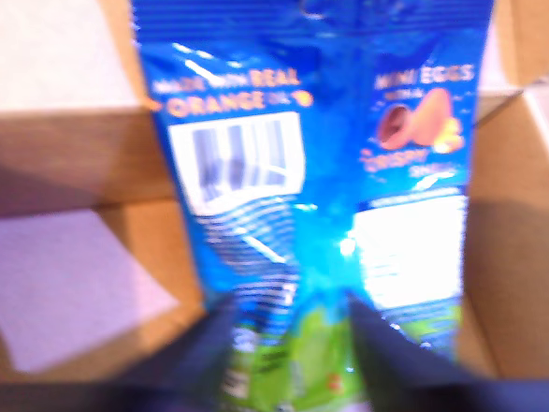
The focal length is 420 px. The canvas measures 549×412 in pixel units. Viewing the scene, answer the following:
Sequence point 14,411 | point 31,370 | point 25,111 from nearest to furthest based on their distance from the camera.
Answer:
point 14,411 < point 25,111 < point 31,370

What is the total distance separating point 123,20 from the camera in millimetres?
102

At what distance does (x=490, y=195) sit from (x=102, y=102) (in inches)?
5.17

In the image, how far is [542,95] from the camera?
136mm

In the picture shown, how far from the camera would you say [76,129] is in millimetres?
105

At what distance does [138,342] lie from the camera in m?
0.14

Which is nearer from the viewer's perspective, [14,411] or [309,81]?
[14,411]

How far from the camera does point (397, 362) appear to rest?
85 mm

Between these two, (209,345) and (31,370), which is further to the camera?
(31,370)

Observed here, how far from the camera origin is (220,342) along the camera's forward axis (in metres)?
0.10

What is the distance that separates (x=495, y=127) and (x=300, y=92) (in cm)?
8.1

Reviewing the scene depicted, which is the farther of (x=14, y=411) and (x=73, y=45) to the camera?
(x=73, y=45)

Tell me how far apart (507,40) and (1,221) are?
0.18 metres

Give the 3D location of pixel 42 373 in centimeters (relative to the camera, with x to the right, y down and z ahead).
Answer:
(-7.2, 5.2, 13.2)

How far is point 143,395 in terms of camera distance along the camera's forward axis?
0.209 feet

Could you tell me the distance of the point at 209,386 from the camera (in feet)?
0.31

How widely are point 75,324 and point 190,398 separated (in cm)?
7.5

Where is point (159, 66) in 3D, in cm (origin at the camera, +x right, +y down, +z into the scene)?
(-2.5, -3.1, 9.4)

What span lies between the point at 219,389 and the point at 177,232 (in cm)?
7.1

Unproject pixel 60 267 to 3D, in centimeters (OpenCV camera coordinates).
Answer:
(-7.3, 2.1, 14.4)

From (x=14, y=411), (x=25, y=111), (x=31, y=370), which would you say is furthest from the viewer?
(x=31, y=370)

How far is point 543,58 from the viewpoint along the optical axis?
13.1 centimetres
